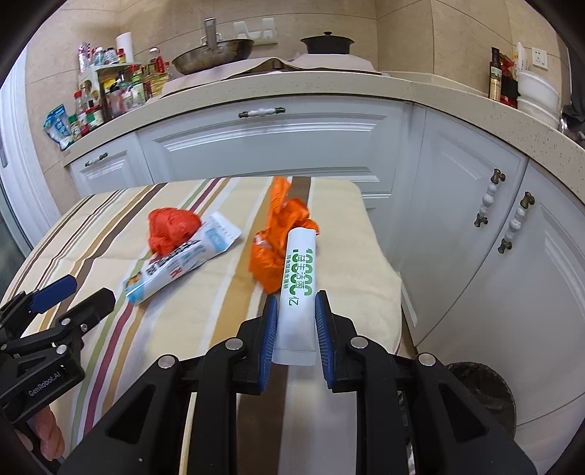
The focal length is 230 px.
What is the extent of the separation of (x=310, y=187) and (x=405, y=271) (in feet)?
1.787

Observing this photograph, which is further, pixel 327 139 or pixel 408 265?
pixel 408 265

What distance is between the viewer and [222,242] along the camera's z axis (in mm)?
218

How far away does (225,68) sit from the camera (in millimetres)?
490

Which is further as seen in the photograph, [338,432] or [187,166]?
[187,166]

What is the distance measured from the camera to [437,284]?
0.498m

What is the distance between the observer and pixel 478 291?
0.334 m

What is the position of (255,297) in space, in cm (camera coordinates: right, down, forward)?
(-3.3, 4.2, 18.1)

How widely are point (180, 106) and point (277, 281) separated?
0.552 meters

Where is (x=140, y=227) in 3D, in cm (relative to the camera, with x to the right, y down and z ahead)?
(-23.0, -2.7, 27.5)

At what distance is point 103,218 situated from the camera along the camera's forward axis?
1.037 ft

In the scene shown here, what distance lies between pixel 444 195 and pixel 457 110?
0.210 metres

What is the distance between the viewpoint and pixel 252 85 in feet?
1.419

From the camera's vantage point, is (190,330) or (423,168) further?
(423,168)

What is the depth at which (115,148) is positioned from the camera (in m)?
0.485

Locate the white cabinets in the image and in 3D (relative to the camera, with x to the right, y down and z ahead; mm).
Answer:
(475, 255), at (362, 20, 346)

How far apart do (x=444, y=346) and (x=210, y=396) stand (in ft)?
2.010

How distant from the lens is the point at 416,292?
0.626 metres
